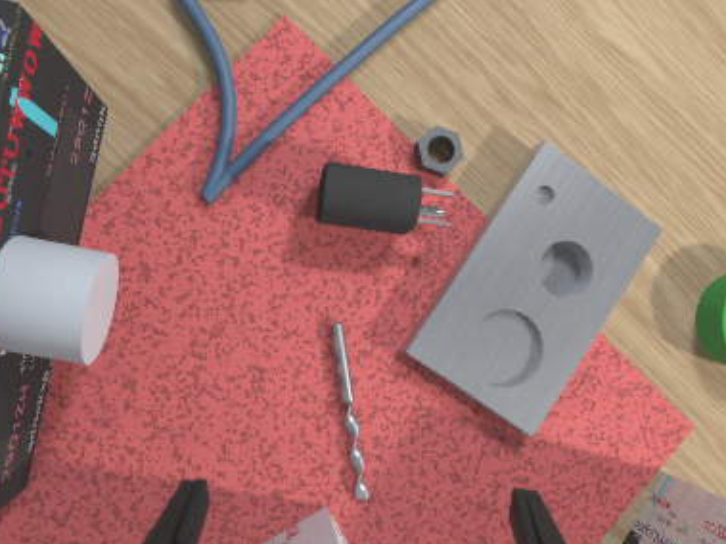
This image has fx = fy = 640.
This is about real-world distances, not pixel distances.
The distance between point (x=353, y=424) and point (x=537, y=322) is 3.7 inches.
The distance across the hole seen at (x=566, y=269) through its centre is 1.0 inches.
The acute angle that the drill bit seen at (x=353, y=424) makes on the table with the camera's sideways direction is 81 deg.
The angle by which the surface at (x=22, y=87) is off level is 90 deg.
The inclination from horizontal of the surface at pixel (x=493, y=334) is 0 deg.
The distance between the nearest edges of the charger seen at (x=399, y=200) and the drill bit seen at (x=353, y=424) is 1.6 inches.
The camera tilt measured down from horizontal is 81 deg.
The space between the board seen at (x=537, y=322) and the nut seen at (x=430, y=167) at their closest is 1.0 inches.
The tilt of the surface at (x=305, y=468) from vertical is 90 deg.
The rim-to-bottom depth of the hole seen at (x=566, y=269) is 0.5 inches.
